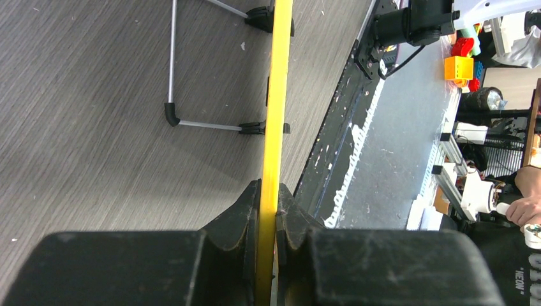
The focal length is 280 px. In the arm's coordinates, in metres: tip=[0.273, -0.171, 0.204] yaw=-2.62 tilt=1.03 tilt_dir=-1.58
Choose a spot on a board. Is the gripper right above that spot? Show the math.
Board: at (269, 197)
Spot straight below the gripper: (154, 166)
Gap right in the image ≈ -0.028 m (measured parallel to the ground, though from here the point appears right of the landing spot)
Gap up in the image ≈ 0.003 m
Image right, in the arm's axes = (cos(yaw), sin(yaw)) = (cos(-2.62), sin(-2.62)) = (-0.867, -0.498)
Image up, in the arm's axes = (-sin(yaw), cos(yaw)) = (0.498, -0.867)
Move = gap right × image right + gap up × image up = -0.028 × (-0.867, -0.498) + 0.003 × (0.498, -0.867) = (0.026, 0.011) m
Goal = tip + move = (0.273, -0.171) + (0.026, 0.011) = (0.299, -0.160) m
Distance to move = √(0.026² + 0.011²) = 0.028 m
Lined up (within 0.02 m)? 0.028 ≥ 0.02, so no
